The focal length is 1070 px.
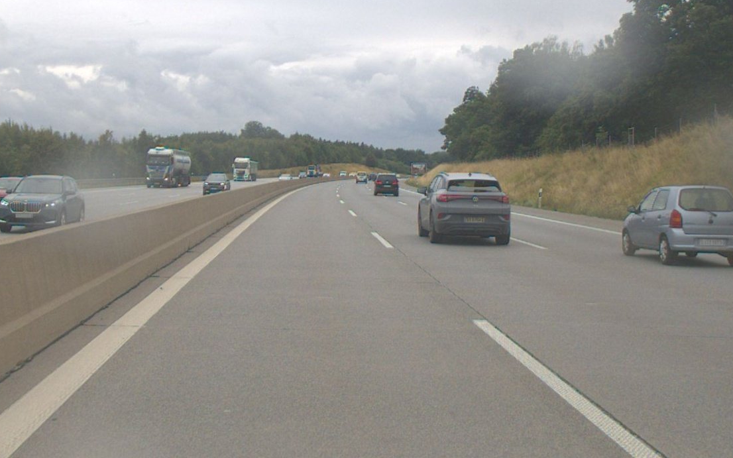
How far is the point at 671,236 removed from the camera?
2022 centimetres

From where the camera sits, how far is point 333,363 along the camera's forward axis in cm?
876

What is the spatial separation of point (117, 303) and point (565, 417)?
681cm

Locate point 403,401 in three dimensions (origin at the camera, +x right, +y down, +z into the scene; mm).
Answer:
(254, 1124, 7394)

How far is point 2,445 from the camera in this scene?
19.6 ft

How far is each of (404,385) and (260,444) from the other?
1.96m

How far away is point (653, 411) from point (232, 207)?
91.5 ft

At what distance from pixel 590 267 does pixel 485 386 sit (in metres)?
11.4

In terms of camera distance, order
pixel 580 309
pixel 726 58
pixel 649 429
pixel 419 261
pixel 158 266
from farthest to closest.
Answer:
pixel 726 58, pixel 419 261, pixel 158 266, pixel 580 309, pixel 649 429

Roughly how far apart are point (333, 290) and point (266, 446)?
8.27m

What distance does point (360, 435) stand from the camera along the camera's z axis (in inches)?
251

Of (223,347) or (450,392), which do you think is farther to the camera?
(223,347)

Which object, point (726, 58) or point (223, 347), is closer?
point (223, 347)

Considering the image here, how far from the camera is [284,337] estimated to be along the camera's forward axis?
10.1 meters

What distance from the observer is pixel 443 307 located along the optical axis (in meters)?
12.7

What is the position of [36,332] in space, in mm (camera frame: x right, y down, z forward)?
(-2721, 816, 8777)

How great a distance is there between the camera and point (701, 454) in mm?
6094

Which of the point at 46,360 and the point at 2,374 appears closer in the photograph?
the point at 2,374

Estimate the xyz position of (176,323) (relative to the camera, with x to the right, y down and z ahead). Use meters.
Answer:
(-1.94, 0.92, 10.94)

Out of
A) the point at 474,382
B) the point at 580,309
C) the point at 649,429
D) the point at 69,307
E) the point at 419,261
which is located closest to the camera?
the point at 649,429

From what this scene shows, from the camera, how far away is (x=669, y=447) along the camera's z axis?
6381 millimetres

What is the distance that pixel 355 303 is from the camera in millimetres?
12889

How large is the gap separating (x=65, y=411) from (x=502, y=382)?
3.24m
